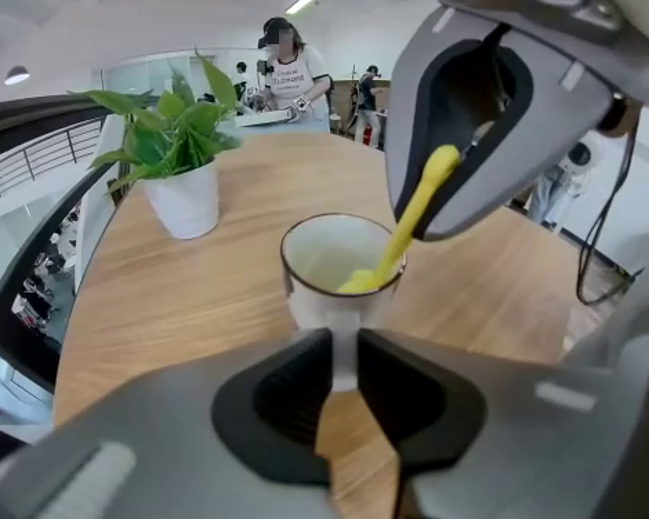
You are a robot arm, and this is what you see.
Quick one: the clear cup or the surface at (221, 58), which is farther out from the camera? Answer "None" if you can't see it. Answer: None
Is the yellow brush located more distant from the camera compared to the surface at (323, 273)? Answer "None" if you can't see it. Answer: no
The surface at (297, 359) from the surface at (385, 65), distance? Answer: roughly 4.715 m
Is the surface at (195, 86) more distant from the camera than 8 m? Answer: no
